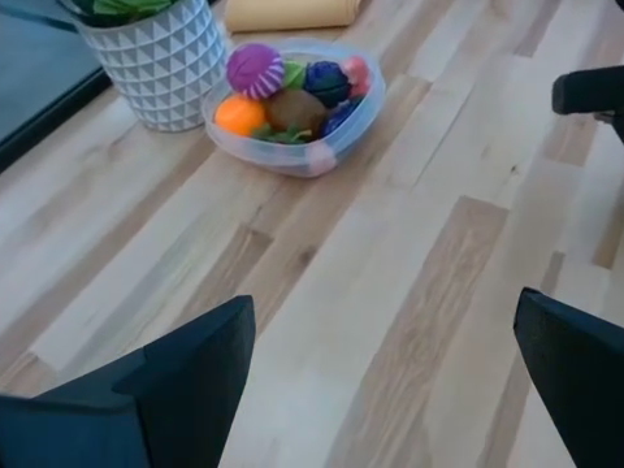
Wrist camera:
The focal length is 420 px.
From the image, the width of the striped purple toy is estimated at 0.055m.
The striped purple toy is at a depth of 0.397m.
